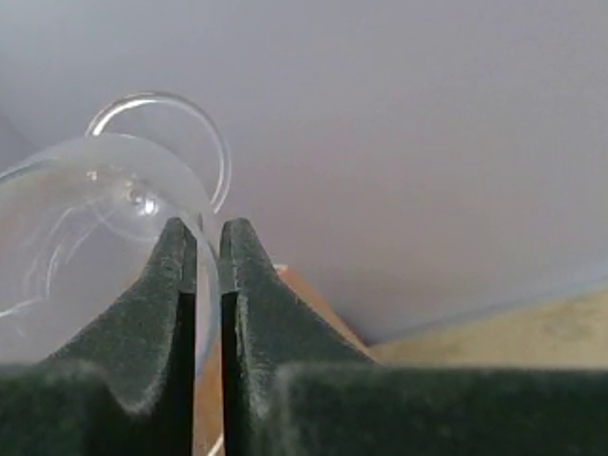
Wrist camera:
Prompt: what depth is point (336, 182) at
I need it in mm.
Response: 882

Prompt: What depth does the camera see point (243, 368) at in mm?
Response: 80

Prompt: What's the depth to point (410, 298) in mm?
Response: 976

